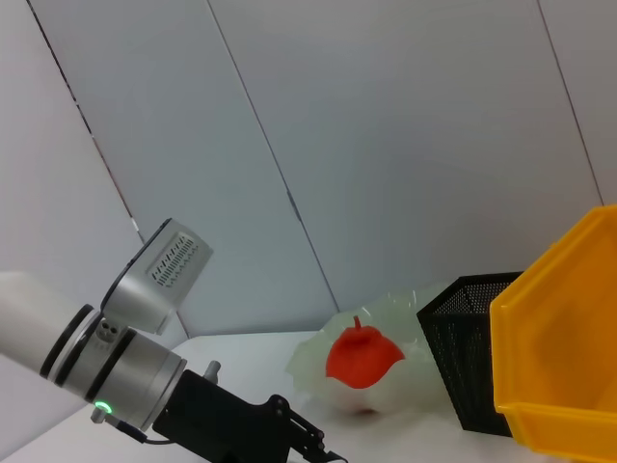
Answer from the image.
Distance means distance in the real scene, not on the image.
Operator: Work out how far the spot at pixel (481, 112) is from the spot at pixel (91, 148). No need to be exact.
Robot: 29 in
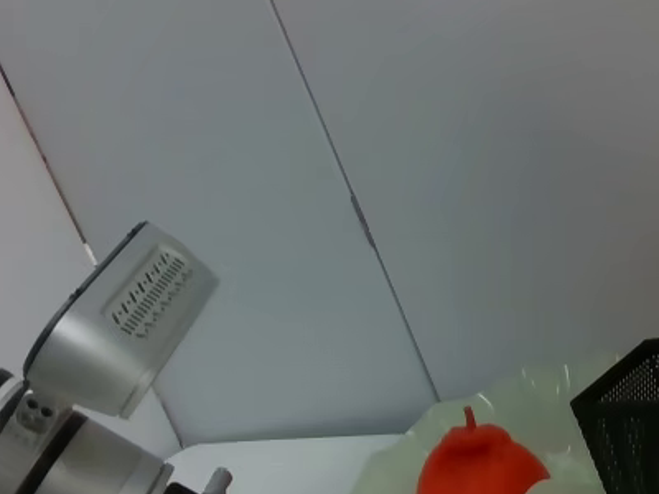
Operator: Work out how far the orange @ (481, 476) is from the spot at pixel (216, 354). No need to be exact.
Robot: 20 in
